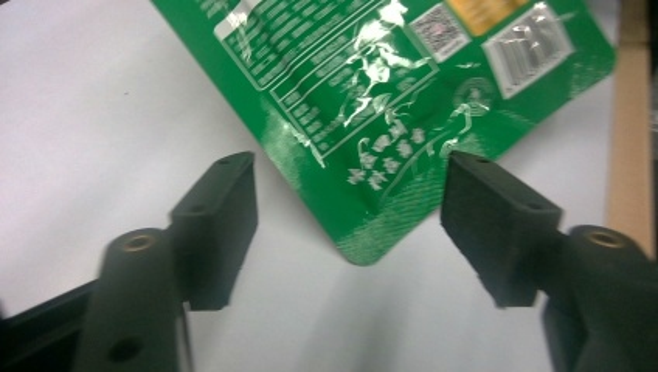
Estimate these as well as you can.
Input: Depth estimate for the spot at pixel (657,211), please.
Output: 15.2 cm.
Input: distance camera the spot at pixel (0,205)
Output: 17.7 cm.
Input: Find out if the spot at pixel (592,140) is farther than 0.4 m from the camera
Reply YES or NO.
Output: NO.
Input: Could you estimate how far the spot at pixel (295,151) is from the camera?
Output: 15.0 cm.
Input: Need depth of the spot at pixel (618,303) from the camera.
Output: 5.5 cm.
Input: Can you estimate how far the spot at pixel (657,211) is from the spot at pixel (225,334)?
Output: 19.6 cm.
